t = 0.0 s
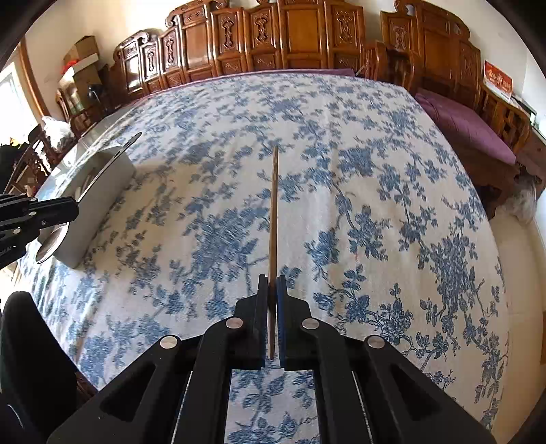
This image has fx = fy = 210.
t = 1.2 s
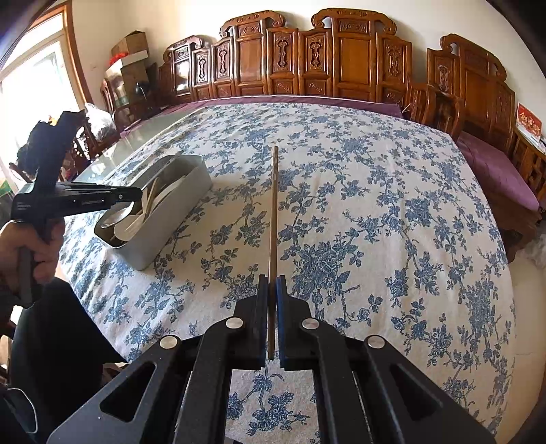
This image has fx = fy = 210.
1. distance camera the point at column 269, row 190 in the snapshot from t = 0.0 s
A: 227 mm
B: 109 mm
A
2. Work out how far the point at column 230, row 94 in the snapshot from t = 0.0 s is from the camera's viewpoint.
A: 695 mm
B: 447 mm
B
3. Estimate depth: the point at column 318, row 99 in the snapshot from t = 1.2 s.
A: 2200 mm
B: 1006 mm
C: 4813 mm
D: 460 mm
B
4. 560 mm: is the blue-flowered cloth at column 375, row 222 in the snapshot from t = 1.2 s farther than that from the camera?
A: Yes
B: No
B
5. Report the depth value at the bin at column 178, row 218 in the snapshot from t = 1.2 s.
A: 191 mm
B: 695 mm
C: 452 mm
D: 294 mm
D
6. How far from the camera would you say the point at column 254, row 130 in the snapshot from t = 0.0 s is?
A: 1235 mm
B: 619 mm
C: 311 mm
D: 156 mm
C
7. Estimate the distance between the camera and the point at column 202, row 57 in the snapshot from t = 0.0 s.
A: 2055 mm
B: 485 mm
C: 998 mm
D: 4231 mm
C
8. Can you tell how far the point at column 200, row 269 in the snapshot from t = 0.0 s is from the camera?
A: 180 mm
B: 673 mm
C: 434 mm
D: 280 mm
A
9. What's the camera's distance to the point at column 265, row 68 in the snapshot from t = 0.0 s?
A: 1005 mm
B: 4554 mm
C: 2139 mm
A
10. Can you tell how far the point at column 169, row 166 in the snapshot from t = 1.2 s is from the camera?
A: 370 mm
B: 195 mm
A
